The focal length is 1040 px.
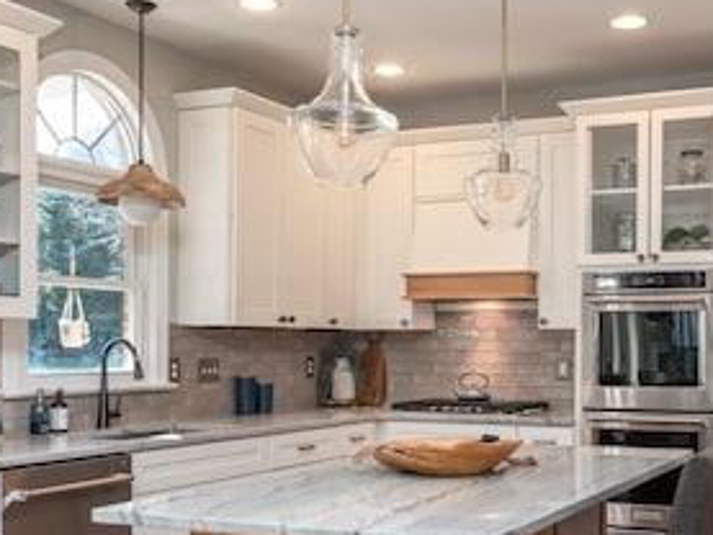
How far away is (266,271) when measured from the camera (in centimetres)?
522

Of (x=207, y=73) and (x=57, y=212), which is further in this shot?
(x=207, y=73)

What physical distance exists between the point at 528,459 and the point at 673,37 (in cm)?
251

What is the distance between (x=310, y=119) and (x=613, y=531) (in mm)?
2832

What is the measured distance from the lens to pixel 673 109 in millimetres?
4894

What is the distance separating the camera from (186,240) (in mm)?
5093

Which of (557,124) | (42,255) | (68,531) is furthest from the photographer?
(557,124)

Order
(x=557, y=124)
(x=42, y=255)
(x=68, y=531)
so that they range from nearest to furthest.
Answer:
(x=68, y=531)
(x=42, y=255)
(x=557, y=124)

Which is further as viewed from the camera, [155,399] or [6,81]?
[155,399]

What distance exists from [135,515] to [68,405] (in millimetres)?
2411

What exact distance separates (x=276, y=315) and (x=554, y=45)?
189 centimetres

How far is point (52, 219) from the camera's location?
4599 mm

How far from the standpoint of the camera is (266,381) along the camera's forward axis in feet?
18.7

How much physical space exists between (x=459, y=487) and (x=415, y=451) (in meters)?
0.25

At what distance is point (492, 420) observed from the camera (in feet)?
16.8

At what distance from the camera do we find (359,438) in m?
5.38

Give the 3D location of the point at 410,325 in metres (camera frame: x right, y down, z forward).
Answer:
(0.31, 0.33, 5.87)

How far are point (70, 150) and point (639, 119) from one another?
8.53ft

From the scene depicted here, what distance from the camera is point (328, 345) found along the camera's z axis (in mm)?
6255

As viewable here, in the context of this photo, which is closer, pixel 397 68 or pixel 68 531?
pixel 68 531

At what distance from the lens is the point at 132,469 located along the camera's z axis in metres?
3.84

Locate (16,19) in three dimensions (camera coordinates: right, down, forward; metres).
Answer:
(-1.19, -0.87, 3.92)

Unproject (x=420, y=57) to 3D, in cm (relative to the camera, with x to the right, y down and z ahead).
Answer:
(33, -104, 531)
